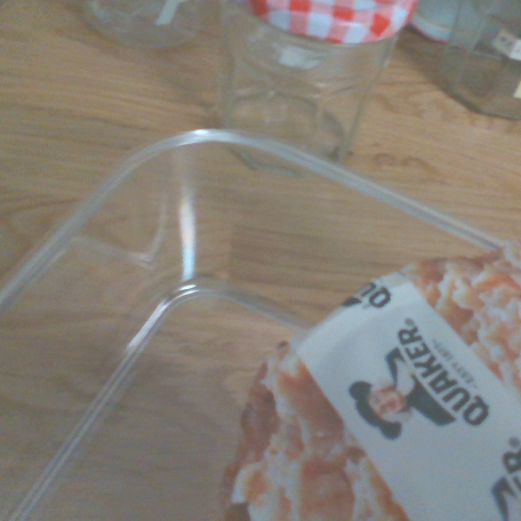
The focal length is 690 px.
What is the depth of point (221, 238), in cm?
31.9
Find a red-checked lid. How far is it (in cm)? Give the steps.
Position in the image: (341, 7)
Edges: (247, 7), (414, 7)
Span in the image = 414 - 247 = 167 px
Physical span ~ 7.4 cm
Distance = focal length * physical span / span in the image = 690 * 7.4 / 167 = 30.6 cm
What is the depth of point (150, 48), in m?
0.407
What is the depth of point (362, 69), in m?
0.313
